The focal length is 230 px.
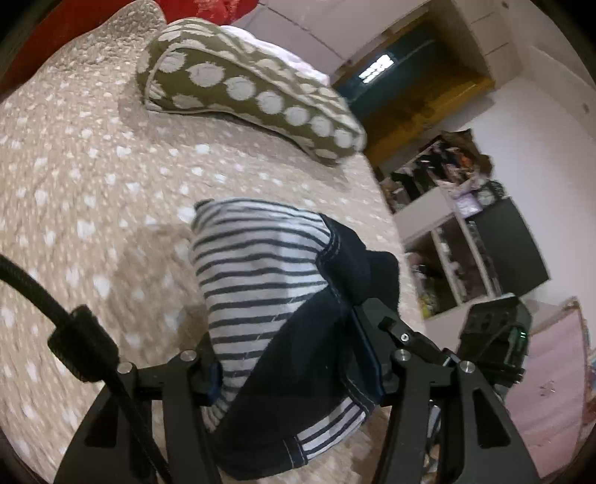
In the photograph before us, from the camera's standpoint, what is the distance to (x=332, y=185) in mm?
396

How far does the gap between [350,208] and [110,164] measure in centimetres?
36.7

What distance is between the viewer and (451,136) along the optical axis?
159.8cm

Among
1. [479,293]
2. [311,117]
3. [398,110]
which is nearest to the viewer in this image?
[311,117]

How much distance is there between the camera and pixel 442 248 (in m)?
1.318

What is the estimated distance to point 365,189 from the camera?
1.615 feet

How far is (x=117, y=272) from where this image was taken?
0.405 feet

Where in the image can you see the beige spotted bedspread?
(93,194)

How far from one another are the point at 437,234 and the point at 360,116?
7.360ft

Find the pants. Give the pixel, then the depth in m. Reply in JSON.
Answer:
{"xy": [282, 328], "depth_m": 0.088}

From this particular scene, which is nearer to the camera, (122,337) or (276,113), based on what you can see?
(122,337)

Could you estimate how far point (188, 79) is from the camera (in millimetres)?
182

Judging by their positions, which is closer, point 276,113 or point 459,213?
point 276,113

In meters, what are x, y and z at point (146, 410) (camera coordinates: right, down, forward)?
(-0.055, 0.058, 0.054)

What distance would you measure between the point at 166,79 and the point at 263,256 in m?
0.247

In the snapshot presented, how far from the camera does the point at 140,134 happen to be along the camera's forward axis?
181mm

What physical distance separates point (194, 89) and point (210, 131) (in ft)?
0.209

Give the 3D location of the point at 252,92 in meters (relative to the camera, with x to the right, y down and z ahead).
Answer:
(-0.056, -0.200, 0.237)

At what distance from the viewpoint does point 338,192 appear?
1.301 ft
